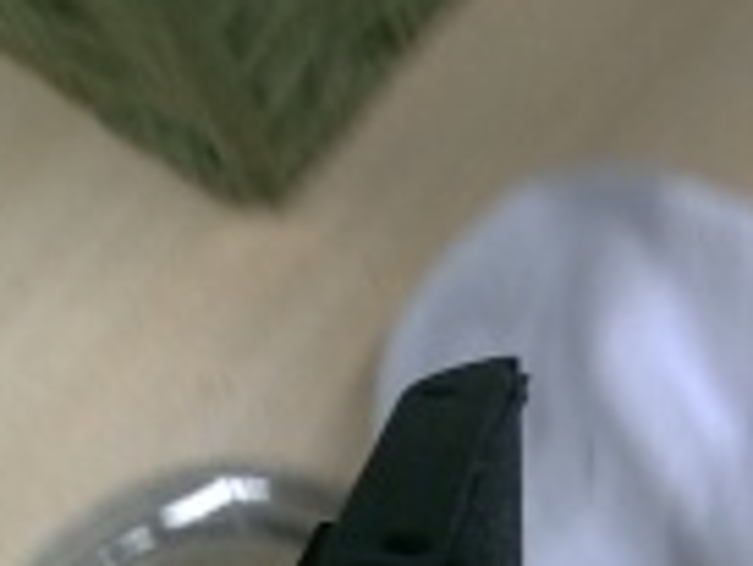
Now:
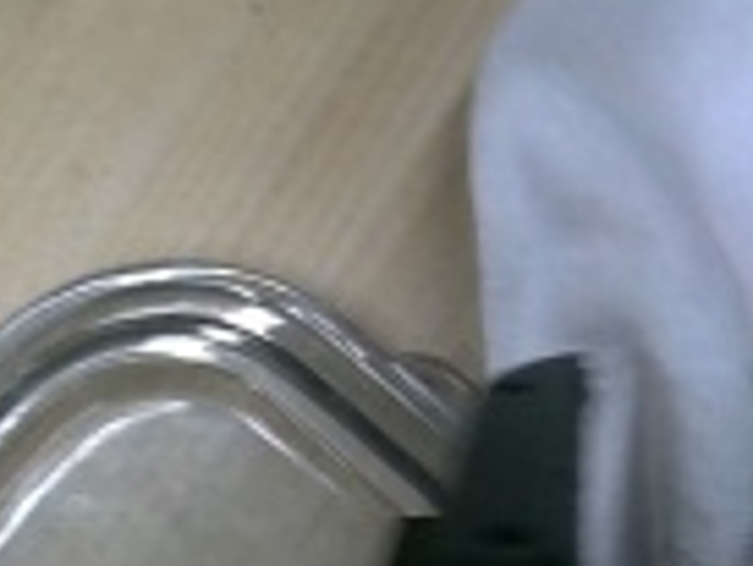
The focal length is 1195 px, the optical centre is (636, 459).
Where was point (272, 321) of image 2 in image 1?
hidden
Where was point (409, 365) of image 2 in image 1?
out of view
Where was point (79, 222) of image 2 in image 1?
[203, 431]
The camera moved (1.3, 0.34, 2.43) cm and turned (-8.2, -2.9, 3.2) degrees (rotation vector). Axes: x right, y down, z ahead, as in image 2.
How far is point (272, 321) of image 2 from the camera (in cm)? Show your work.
Same point in image 1: hidden, so can't triangulate
Depth: about 13.3 cm
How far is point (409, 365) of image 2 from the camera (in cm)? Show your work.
Same point in image 1: out of view, so can't triangulate
Depth: about 13.2 cm
